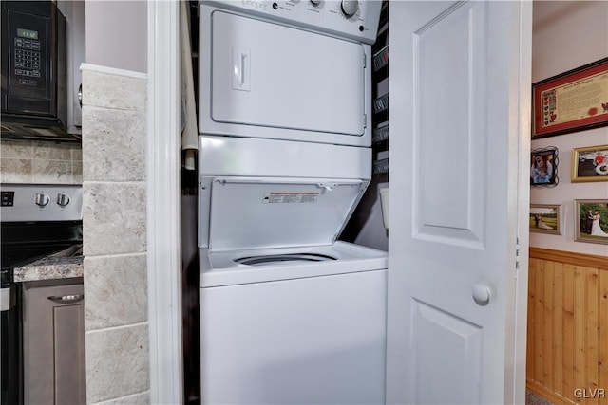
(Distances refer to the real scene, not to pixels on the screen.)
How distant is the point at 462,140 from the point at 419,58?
0.42 m

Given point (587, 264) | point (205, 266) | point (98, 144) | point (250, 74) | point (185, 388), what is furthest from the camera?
point (587, 264)

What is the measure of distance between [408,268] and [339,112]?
33.8 inches

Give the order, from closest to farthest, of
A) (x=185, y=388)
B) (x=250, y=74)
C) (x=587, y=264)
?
(x=250, y=74) < (x=185, y=388) < (x=587, y=264)

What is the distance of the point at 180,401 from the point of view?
36.7 inches

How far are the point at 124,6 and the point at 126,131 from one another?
492 millimetres

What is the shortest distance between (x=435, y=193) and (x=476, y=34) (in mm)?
529

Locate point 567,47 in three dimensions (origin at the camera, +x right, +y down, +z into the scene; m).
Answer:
(1.87, -1.10, 2.05)

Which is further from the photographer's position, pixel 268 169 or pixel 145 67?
pixel 268 169

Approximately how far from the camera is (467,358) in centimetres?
96

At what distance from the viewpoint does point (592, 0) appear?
1886 mm

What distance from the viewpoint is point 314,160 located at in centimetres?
148

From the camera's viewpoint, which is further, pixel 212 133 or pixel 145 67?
pixel 212 133

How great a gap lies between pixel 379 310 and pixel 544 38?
245cm

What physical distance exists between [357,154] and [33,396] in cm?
169

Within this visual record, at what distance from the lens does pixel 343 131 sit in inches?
61.0

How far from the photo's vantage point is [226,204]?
4.69 ft

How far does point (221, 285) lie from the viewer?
105 centimetres

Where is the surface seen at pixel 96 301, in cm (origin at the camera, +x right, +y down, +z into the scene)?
(-66, 32, 92)

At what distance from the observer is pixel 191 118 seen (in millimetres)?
1154

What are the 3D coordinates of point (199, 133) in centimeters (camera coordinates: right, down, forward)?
(-46, -30, 126)

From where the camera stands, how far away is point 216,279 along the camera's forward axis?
3.43 feet

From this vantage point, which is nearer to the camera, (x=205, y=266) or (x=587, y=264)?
(x=205, y=266)
